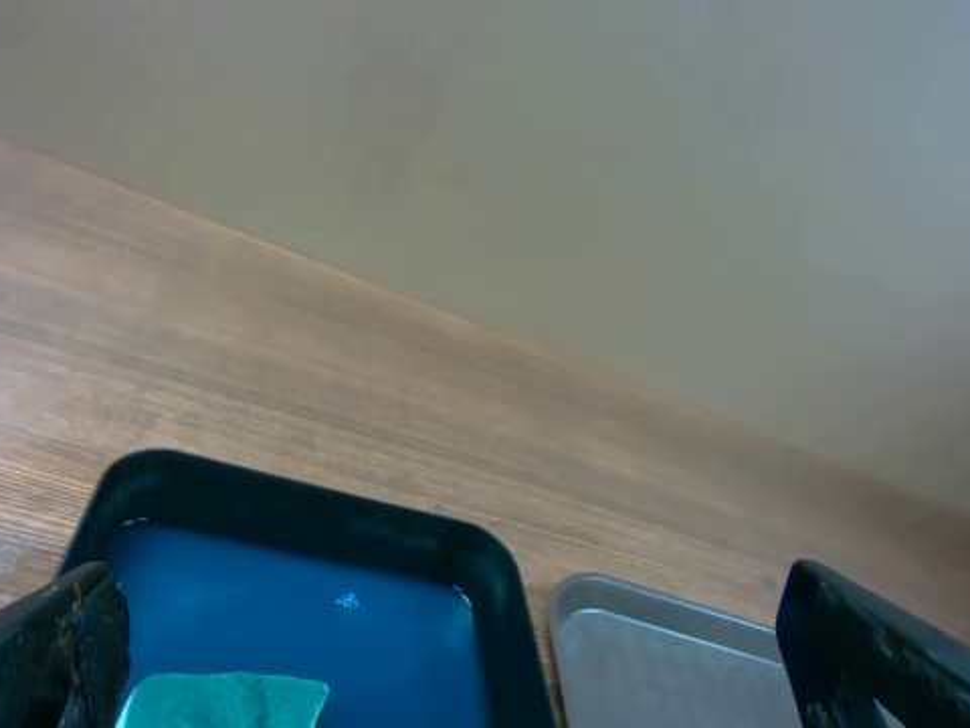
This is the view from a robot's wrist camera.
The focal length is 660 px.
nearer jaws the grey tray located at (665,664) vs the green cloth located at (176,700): the green cloth
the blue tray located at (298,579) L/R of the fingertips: left
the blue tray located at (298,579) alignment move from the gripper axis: 7.1cm left; 14.9cm down
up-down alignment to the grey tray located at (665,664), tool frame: 23.5cm down
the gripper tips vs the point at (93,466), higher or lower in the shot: lower
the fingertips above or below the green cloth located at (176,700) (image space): above
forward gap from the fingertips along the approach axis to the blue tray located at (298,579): 15.7cm
